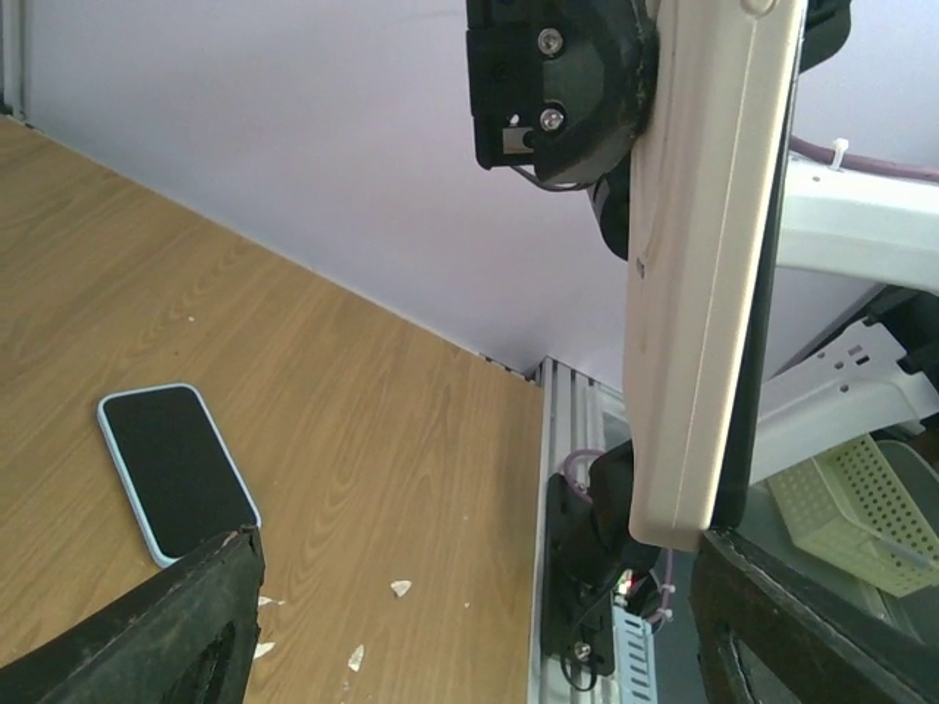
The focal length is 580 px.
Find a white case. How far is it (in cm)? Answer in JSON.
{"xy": [154, 550], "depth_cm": 38.3}
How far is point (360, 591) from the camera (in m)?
0.444
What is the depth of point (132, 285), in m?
0.545
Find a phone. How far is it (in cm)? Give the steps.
Pixel: (184, 484)
Edges: (124, 486), (223, 443)
Size in pixels = √((223 − 124)² + (486 − 443)²) = 108 px
Actual size ≈ 7.6 cm
Distance = focal length × actual size / size in pixels = 580 × 7.6 / 108 = 40.8 cm
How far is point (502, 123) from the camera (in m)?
0.197
